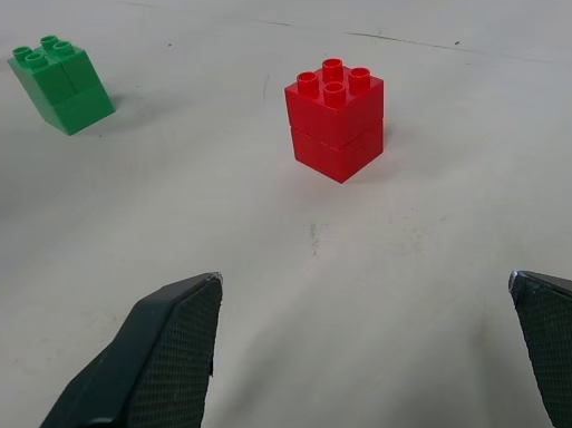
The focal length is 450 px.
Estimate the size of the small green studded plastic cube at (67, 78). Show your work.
True size ~ 3.9 cm
Opposite edges: (30, 98), (92, 65)
Size in pixels = sqrt((92 - 30)**2 + (98 - 65)**2) = 70 px
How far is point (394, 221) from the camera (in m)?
0.170
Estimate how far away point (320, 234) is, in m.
0.170
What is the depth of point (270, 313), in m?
0.147
